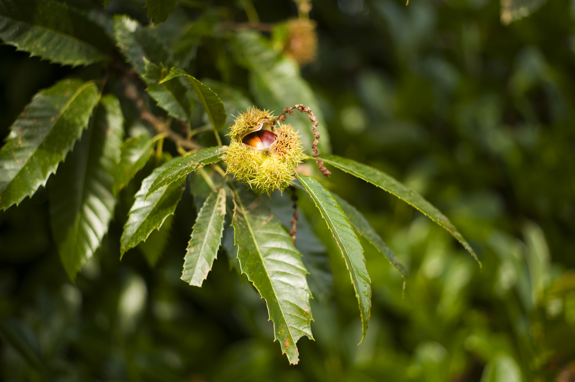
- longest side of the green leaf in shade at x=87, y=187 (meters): 0.171
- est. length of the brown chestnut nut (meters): 0.024
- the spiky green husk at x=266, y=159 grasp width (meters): 0.054
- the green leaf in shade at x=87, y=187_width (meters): 0.056
